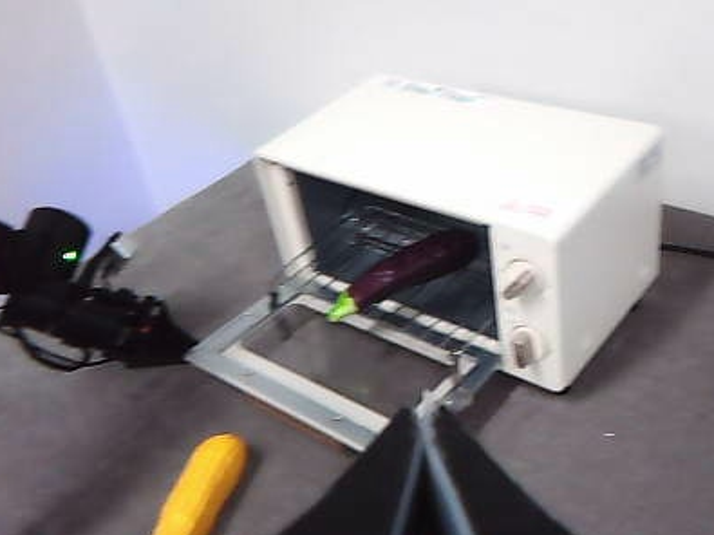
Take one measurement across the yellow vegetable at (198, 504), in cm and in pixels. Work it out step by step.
Actual size: about 5.1 cm
Edge pixels: (170, 488), (221, 518)
Size in pixels = sqrt((221 - 170)^2 + (518 - 488)^2) = 59 px
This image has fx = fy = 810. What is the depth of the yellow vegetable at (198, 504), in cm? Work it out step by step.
Depth = focal length * actual size / size in pixels = 810 * 5.1 / 59 = 70.0 cm
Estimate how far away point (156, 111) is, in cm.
158.2
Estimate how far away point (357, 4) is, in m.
1.12
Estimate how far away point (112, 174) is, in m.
1.74
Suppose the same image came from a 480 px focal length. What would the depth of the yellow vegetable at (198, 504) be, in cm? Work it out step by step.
Depth = focal length * actual size / size in pixels = 480 * 5.1 / 59 = 41.5 cm
